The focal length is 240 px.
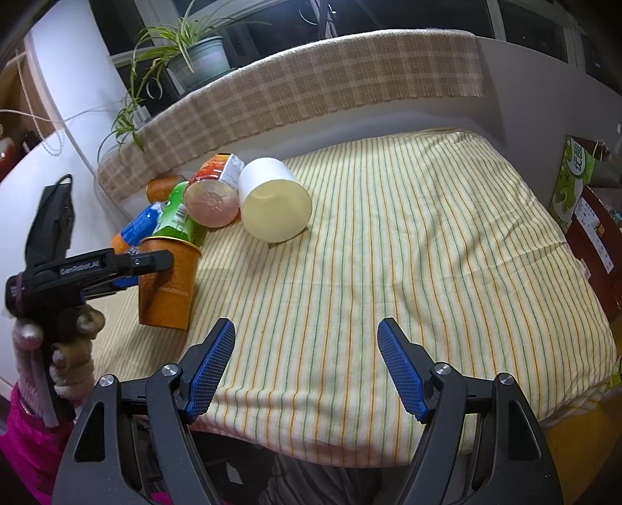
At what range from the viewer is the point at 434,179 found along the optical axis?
0.24 metres

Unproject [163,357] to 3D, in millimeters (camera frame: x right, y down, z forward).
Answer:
(-154, 107, 207)

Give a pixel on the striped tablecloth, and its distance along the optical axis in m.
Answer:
[389,253], 0.206 m

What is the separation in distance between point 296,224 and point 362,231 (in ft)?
0.23

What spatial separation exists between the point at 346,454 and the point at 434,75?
1.609 feet

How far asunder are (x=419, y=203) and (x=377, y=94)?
22.9 cm

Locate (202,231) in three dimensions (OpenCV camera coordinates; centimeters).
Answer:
(-15.9, -4.1, 33.9)

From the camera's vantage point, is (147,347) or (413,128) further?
(413,128)

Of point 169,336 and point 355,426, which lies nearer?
point 355,426

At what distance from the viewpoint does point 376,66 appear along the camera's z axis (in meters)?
0.28

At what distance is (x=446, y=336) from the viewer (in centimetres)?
14.1

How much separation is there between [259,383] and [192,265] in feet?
0.43

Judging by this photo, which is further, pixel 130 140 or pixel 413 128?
pixel 130 140

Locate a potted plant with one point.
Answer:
[194, 58]

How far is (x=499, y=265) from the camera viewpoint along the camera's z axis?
154 mm

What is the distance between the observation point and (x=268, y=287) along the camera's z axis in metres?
0.23

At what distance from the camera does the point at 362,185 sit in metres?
0.28

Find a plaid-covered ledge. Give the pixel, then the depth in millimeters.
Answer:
(311, 89), 321 millimeters

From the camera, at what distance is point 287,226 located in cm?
24.9

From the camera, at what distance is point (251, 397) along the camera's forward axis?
152mm
